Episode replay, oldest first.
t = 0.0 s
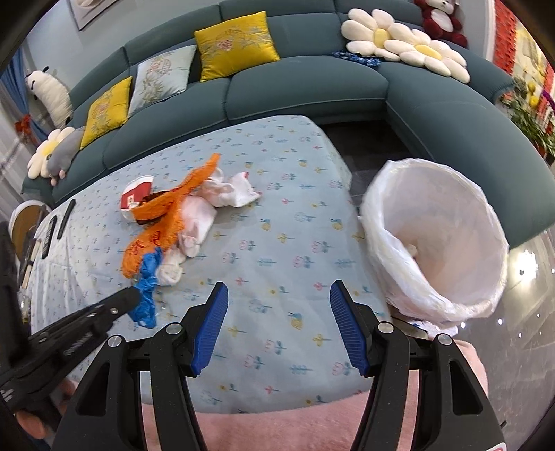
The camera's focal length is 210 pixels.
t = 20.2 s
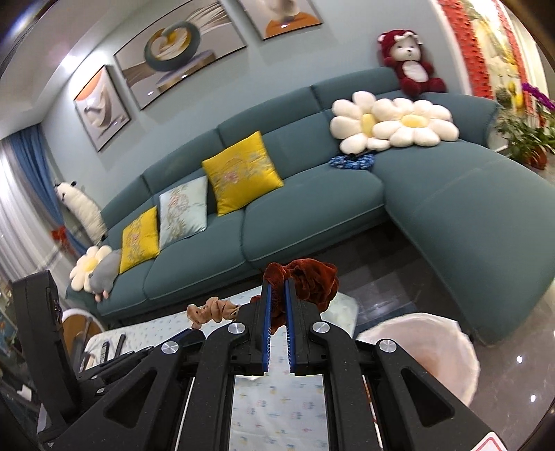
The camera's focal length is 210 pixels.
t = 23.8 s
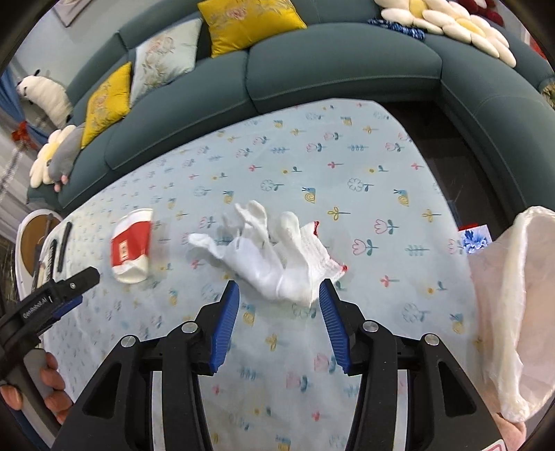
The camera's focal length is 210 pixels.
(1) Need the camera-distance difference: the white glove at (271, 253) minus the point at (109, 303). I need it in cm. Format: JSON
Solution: {"value_cm": -6.2}
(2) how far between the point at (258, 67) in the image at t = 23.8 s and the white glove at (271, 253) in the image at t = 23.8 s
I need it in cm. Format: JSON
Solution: {"value_cm": 64.9}
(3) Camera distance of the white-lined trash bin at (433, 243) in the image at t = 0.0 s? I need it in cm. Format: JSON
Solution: {"value_cm": 37.2}
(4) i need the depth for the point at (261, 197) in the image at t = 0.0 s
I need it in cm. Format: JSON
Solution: {"value_cm": 32.9}
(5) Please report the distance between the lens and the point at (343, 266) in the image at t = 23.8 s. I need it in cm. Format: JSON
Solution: {"value_cm": 18.0}
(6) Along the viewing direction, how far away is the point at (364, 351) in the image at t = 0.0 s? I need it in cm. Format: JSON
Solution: {"value_cm": 6.7}
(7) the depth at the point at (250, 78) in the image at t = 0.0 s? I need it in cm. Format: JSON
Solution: {"value_cm": 77.0}
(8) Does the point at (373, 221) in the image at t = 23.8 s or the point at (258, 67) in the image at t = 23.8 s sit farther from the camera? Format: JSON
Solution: {"value": "point at (258, 67) in the image at t = 23.8 s"}
